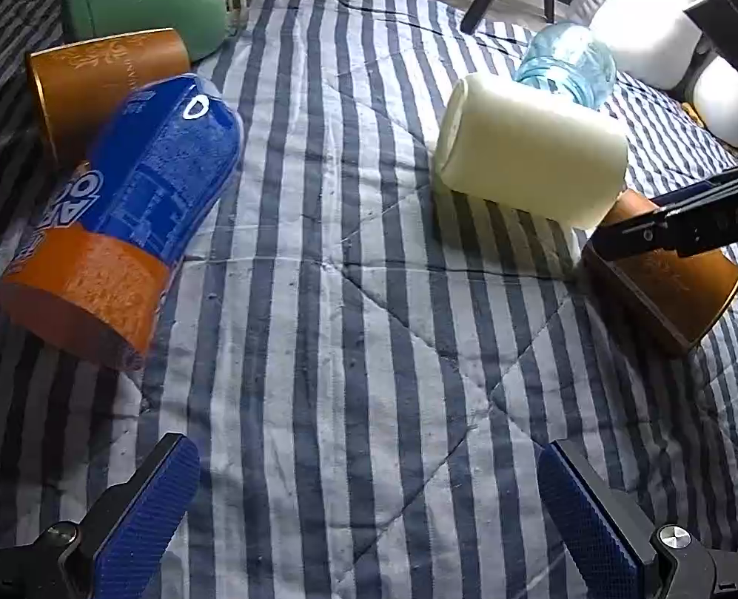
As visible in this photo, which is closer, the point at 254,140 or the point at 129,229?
the point at 129,229

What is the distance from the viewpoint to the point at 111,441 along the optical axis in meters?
0.16

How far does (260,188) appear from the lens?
234 millimetres

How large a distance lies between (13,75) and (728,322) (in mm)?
591

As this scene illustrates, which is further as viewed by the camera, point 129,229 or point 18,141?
point 18,141

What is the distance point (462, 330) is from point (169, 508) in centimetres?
16.0

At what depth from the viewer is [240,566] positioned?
144mm

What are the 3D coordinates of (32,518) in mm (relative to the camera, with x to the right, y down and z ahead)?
(-135, 87, 129)

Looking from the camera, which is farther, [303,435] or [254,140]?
[254,140]

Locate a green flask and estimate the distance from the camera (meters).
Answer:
[145, 6], 0.213 meters

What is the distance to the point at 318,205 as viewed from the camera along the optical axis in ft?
0.78

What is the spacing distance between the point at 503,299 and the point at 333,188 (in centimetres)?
10.9

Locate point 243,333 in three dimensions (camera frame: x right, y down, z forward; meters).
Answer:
(-0.054, 0.014, 0.192)

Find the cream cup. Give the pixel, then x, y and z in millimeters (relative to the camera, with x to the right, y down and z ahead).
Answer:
[530,154], at (84, -76, 219)

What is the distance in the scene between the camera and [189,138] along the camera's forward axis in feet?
0.55

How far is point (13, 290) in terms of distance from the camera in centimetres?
12.0

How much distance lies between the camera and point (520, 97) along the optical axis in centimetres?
21.7

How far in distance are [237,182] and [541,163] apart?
6.36 inches

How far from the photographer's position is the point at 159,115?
16.1cm
